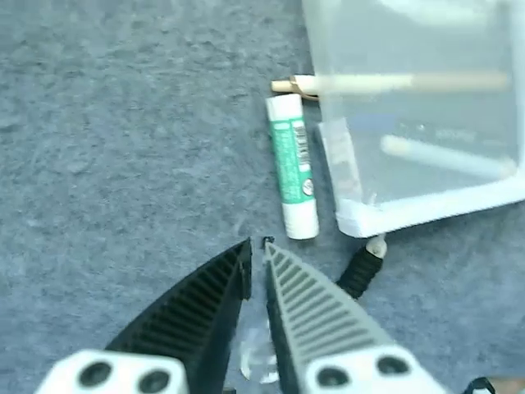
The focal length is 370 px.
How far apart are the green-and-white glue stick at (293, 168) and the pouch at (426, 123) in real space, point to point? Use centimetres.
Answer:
approximately 8.7 centimetres
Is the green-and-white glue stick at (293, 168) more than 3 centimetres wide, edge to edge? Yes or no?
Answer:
no
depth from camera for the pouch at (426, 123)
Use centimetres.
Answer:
approximately 22.4 centimetres
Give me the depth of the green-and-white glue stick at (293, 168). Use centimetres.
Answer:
approximately 20.9 centimetres
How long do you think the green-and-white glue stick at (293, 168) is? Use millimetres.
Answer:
approximately 83 millimetres
